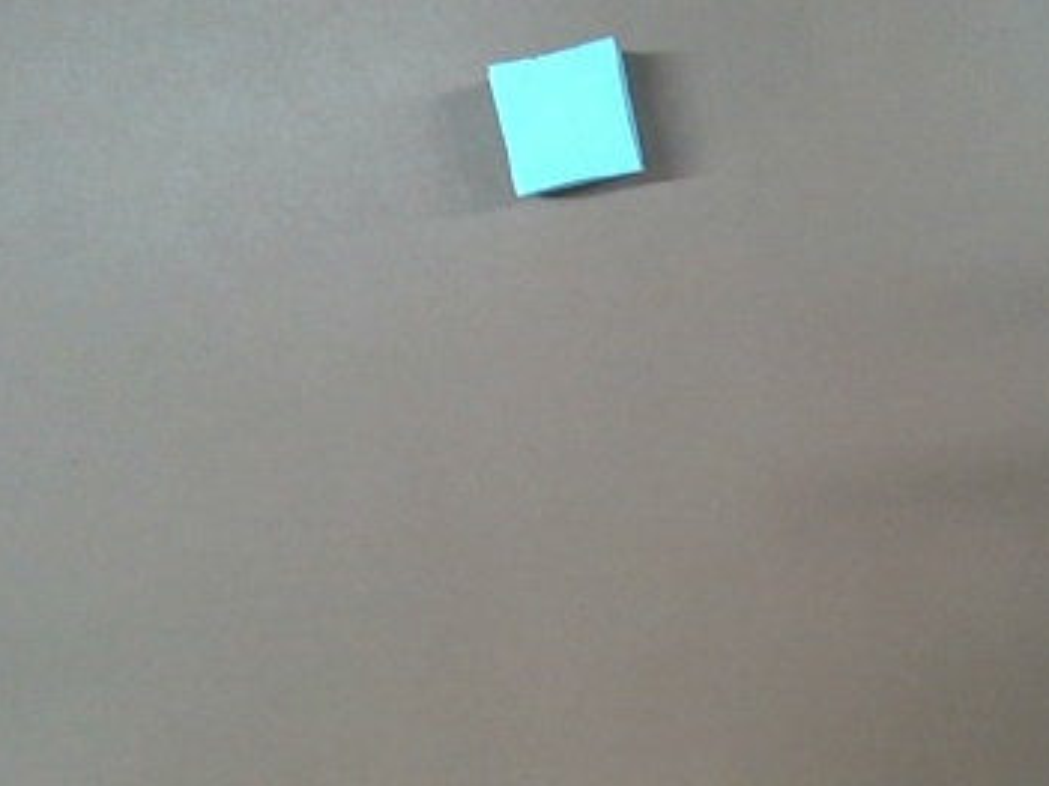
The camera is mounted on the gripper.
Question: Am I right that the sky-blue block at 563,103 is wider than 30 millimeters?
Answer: Yes

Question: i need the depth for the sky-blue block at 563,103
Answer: 52.6 centimeters

